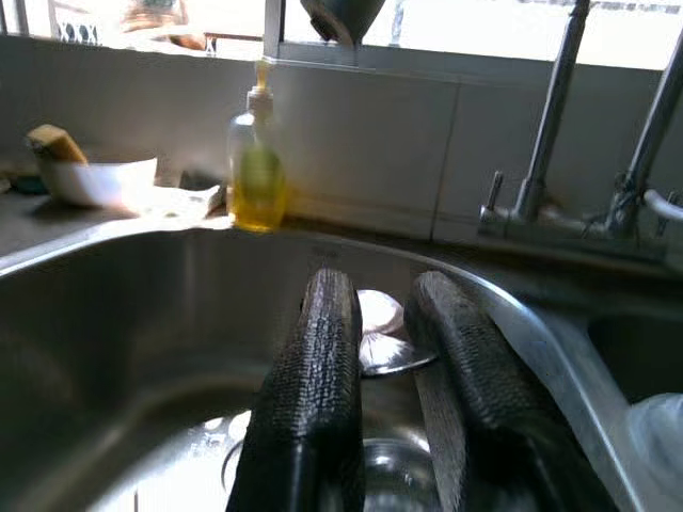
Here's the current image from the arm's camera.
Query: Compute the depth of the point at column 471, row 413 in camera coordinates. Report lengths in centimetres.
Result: The camera is 6.0 cm from the point at column 471, row 413.
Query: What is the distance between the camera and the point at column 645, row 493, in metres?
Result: Roughly 0.201 m from the viewpoint.
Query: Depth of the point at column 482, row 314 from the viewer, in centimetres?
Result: About 8.2 cm from the camera.
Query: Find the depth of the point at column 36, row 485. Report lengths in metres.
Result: 0.371 m, roughly.
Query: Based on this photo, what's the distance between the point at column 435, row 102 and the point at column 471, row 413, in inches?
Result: About 18.5 in.
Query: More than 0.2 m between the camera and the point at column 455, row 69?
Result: Yes.
